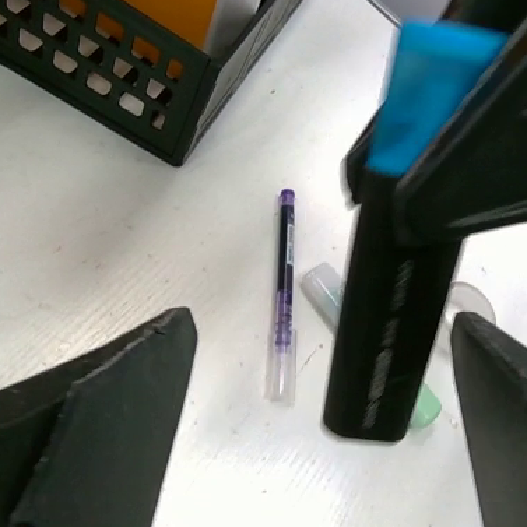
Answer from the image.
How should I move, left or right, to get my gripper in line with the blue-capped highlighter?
Compared with the jaws, the blue-capped highlighter is off to the right.
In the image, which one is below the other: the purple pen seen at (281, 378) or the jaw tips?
The purple pen seen at (281, 378) appears below the jaw tips in the image.
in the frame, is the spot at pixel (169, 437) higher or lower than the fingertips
In the frame, the spot at pixel (169, 437) appears lower than the fingertips.
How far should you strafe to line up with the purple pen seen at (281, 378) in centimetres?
The arm's lateral step to align the jaws with the purple pen is 2.8 centimeters to the left.
